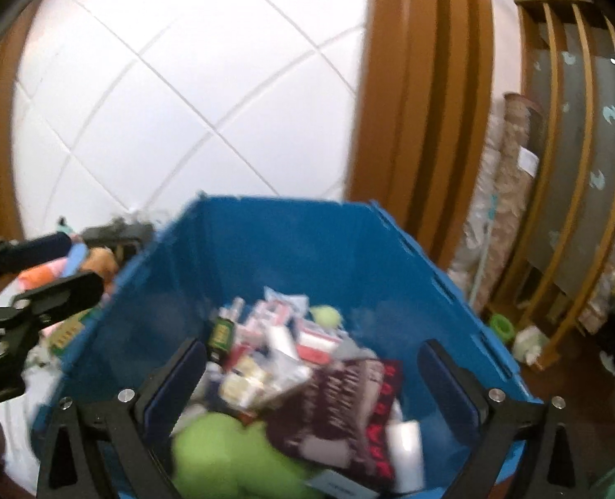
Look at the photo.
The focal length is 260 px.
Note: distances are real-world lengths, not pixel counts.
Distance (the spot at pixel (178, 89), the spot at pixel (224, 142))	24.7 centimetres
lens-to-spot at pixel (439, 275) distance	29.1 centimetres
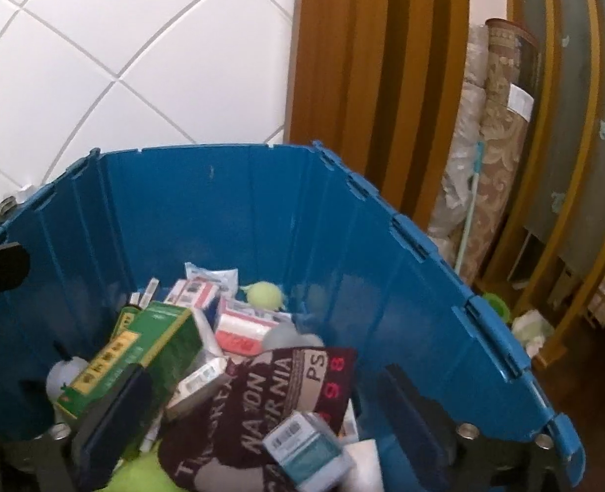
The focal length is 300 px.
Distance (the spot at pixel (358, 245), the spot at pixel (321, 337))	15.9 centimetres
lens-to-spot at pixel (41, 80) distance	47.0 centimetres
